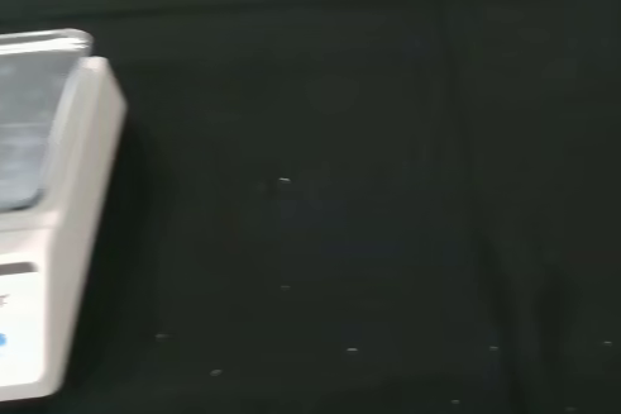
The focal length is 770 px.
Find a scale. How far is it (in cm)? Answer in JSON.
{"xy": [48, 215], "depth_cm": 45.7}
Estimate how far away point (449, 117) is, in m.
0.589
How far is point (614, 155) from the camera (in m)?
0.561
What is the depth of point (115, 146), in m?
0.575
